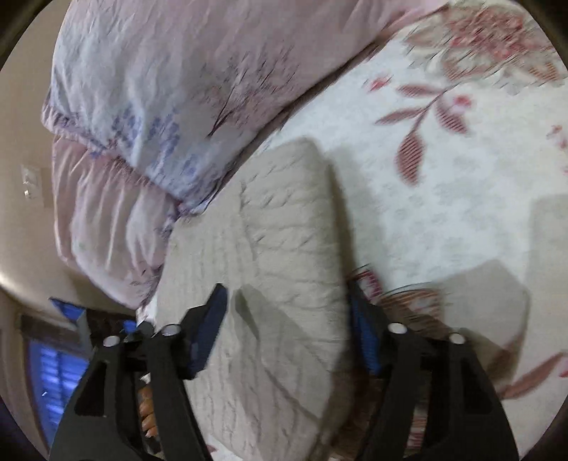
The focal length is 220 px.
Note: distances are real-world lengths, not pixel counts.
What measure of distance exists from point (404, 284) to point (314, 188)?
70mm

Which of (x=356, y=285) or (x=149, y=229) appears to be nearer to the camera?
(x=356, y=285)

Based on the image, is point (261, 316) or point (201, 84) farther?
point (201, 84)

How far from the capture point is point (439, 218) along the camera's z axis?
8.6 centimetres

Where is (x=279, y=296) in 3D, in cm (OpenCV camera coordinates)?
(-0.3, 3.5, 11.3)

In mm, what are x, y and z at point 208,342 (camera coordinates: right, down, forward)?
(-35, 51, 86)

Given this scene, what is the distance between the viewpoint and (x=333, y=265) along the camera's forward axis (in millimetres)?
102

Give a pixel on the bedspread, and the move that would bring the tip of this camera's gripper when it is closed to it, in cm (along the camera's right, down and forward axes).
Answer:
(425, 177), offset (7.4, -6.4, -3.3)

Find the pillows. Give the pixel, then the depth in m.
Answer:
(170, 89), 0.169 m

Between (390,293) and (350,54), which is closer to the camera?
(390,293)

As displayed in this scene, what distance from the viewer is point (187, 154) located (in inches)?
9.74

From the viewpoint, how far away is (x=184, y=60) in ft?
0.48

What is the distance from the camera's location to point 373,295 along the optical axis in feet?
0.33

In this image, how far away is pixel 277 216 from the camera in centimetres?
13.3

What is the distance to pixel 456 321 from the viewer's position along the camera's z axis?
6.6 cm

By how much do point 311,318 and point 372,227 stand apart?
0.191 feet

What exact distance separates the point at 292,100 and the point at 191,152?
0.14m

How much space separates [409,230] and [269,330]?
90 mm

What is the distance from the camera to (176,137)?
0.22 m
